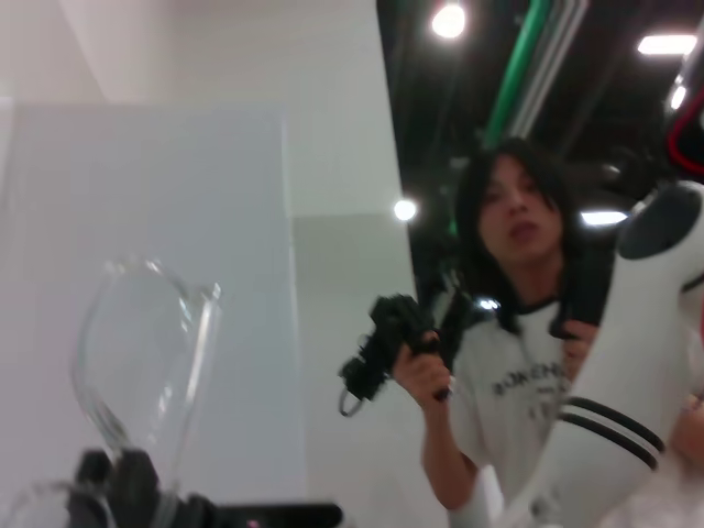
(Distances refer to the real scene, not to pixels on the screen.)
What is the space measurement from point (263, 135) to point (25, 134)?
348 mm

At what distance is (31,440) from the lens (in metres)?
0.812

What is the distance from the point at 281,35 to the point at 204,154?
1724 millimetres

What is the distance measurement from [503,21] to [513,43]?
0.686 feet

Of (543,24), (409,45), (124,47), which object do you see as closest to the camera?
(124,47)

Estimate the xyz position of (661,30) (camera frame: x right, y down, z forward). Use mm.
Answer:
(1717, -1291, 3669)

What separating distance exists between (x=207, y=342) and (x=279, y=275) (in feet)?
0.442

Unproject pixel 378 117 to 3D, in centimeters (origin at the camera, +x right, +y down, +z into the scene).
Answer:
(12.3, -54.5, 242.3)

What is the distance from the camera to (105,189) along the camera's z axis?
0.970 metres

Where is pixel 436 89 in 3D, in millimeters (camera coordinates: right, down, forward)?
(655, -1283, 4832)

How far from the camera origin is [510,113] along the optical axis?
4088 mm

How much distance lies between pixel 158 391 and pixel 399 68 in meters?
4.205

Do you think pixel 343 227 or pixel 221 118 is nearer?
pixel 221 118

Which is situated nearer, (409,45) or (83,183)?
(83,183)

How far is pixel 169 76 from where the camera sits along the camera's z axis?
2.397 m

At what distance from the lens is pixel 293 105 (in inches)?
96.03

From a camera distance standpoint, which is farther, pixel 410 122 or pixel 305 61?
pixel 410 122

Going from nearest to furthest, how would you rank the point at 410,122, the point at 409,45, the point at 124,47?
the point at 124,47 → the point at 409,45 → the point at 410,122

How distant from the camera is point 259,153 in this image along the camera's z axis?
3.333 feet

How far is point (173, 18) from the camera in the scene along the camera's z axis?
2.558 metres

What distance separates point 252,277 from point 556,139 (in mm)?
4014

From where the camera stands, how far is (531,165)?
3.477ft

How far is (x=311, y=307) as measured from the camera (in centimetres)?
210.7
